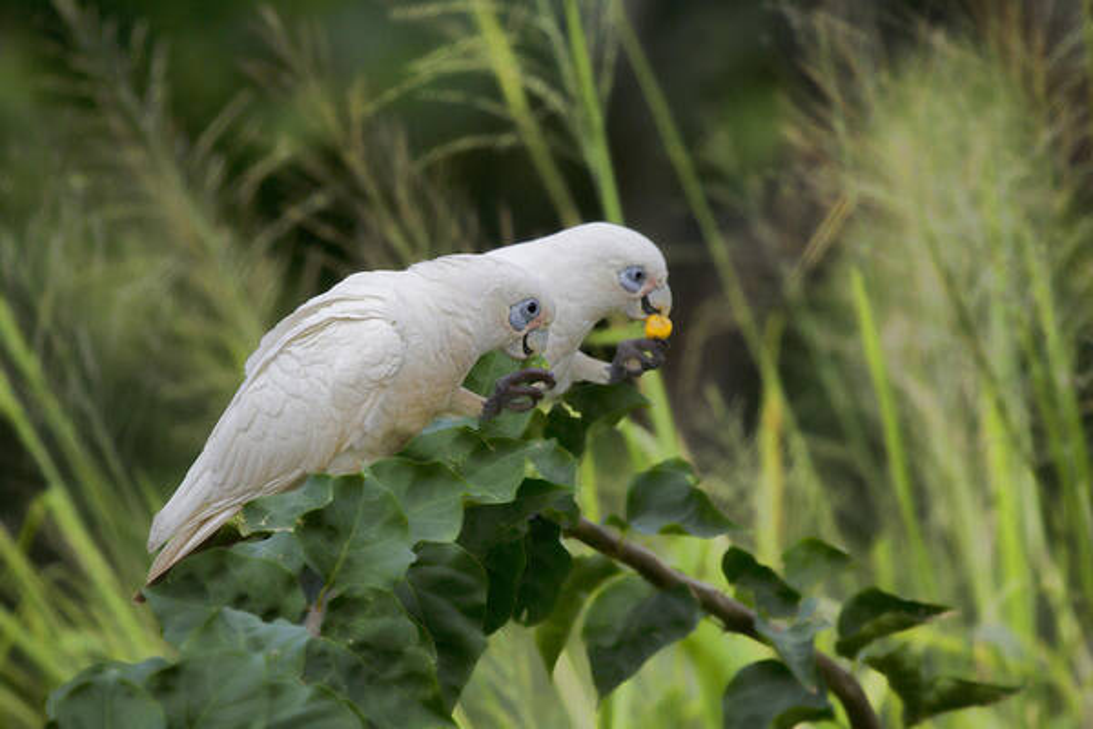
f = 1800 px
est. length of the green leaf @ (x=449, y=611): 0.3 ft.
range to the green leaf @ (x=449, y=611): 3.9 ft.
